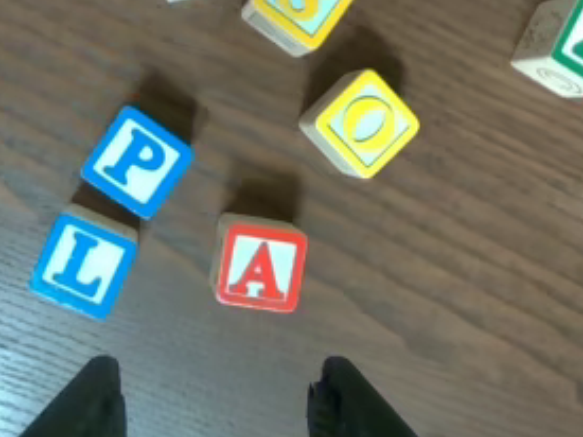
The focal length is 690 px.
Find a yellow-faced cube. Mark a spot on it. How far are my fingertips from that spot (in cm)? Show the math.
Where the fingertips would meet: pixel (205, 397), depth ≈ 9.5 cm
Yellow-faced cube: pixel (361, 124), depth ≈ 24.9 cm
Forward = object depth - fingertip depth = 24.9 - 9.5 = 15.4 cm
Right of the fingertips ≈ 5.5 cm
Down from the fingertips ≈ -4.4 cm
Total distance = √(forward² + right² + down²) = √(15.4² + 5.5² + (-4.4)²) = 16.9 cm
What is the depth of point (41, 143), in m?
0.268
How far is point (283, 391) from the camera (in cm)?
28.2
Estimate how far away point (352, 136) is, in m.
0.249
